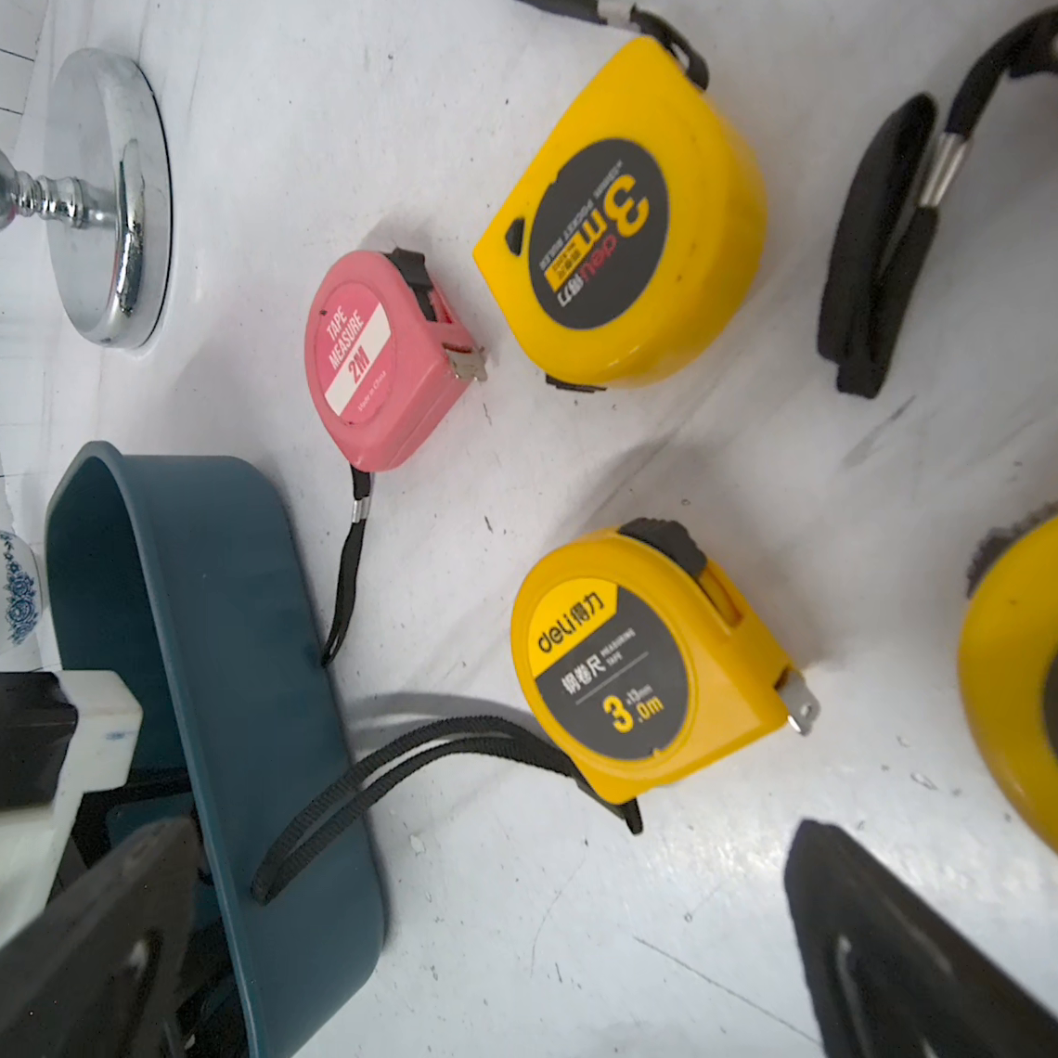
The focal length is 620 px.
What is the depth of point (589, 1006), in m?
0.19
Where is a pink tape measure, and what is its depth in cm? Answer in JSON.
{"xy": [394, 360], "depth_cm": 18.6}
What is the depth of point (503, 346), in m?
0.18
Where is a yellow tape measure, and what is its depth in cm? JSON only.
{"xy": [660, 677], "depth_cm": 13.1}
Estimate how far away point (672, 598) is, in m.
0.13
